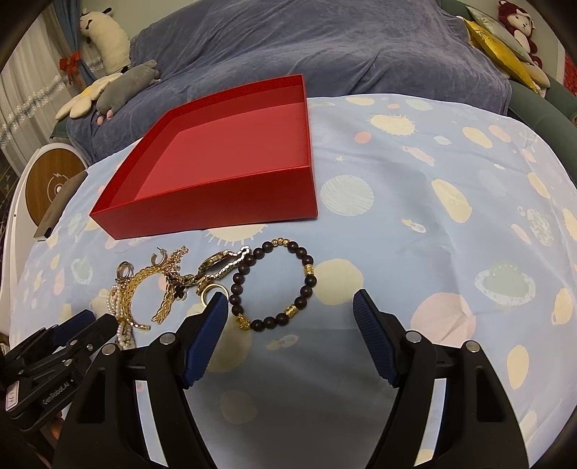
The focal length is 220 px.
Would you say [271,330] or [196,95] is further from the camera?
[196,95]

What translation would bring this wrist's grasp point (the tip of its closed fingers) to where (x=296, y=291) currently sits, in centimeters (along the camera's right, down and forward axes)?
(0.4, 0.1, 1.4)

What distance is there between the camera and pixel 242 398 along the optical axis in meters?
0.105

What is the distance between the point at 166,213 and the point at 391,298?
0.184 m

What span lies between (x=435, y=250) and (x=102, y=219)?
309 millimetres

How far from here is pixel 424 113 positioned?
25.5 cm

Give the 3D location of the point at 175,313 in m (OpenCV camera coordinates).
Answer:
(-0.086, 0.060, 0.145)

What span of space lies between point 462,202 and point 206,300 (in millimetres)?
232

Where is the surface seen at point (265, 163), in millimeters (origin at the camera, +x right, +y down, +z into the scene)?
(-24, -74, 224)

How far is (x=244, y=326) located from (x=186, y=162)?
232 mm

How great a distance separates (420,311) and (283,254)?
0.104 m

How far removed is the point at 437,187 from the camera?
0.165 m

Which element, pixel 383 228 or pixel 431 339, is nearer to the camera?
pixel 431 339

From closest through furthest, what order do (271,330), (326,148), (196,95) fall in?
1. (271,330)
2. (326,148)
3. (196,95)

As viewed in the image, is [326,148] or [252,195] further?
[326,148]

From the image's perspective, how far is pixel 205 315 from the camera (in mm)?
88

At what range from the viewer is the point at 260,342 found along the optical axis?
126mm

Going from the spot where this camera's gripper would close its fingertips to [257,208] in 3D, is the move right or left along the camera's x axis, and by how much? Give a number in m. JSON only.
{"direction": "left", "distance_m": 0.024}

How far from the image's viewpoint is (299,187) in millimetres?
144

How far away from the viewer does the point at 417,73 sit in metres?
0.533

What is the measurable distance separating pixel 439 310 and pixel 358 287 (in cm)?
5.9

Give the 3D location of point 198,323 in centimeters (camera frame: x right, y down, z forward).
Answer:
(-3.7, 3.7, 8.1)

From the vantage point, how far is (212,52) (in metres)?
0.820

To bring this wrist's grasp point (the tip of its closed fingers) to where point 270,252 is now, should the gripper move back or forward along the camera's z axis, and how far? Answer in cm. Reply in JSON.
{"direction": "forward", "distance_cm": 3.5}

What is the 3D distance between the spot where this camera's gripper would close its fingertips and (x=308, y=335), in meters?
0.027

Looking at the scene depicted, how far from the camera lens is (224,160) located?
24.5 cm

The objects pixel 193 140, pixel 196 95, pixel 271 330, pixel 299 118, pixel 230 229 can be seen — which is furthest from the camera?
pixel 196 95
